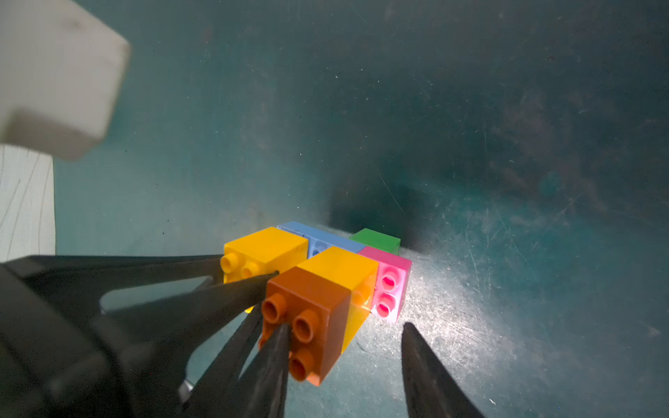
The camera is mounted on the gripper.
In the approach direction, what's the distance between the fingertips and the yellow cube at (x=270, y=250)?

The yellow cube at (x=270, y=250): 3.4 centimetres.

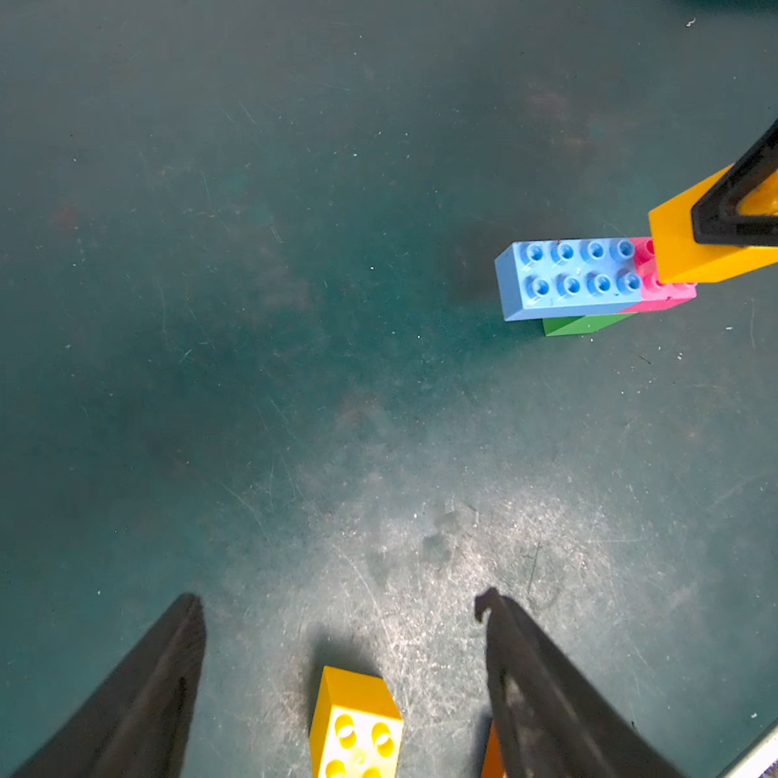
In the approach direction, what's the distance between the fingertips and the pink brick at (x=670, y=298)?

The pink brick at (x=670, y=298): 14.1 centimetres.

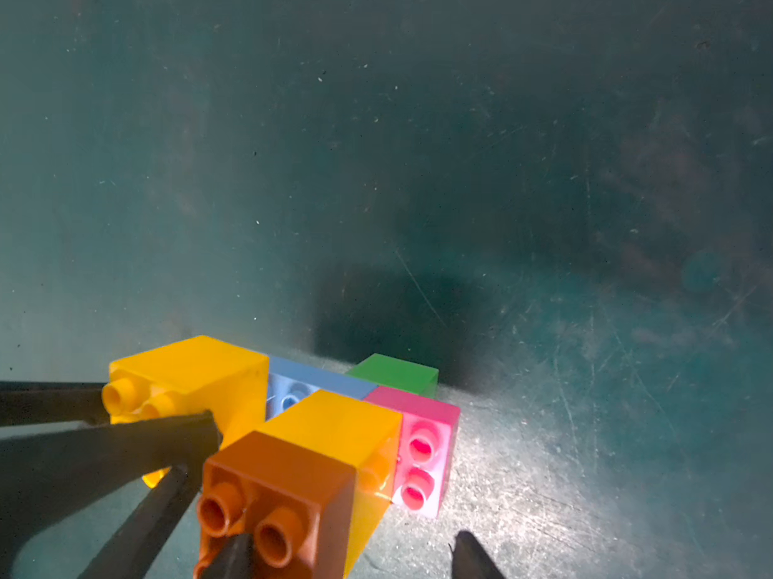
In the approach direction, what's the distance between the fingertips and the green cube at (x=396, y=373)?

The green cube at (x=396, y=373): 7.1 centimetres.

